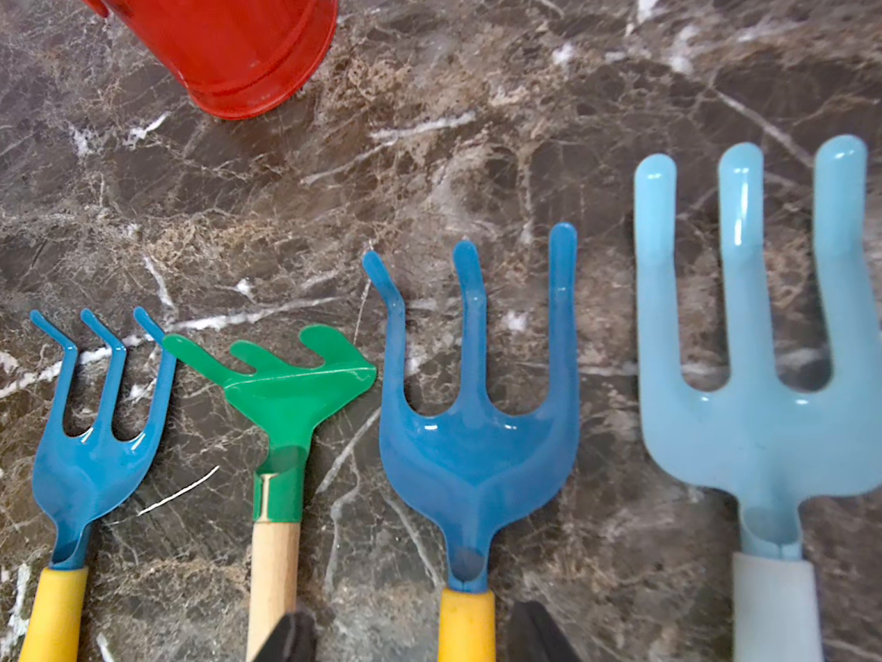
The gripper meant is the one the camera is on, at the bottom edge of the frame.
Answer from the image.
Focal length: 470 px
gap fingertips the red cup ... 228 millimetres
fingertip-to-blue fork near (762, 440) distance ... 119 millimetres
